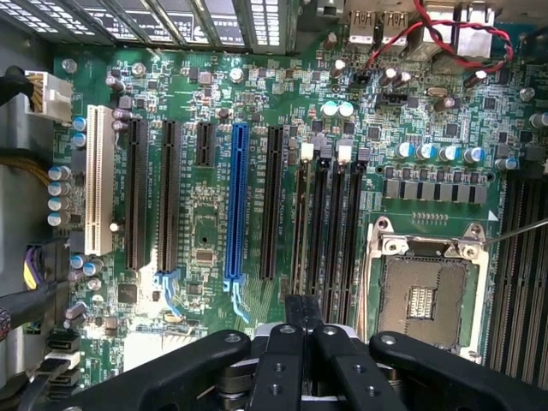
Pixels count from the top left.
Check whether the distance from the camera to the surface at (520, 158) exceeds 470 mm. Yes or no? no
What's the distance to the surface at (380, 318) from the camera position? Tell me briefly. Looks like 207 mm.
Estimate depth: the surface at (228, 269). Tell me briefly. 199 mm, roughly.
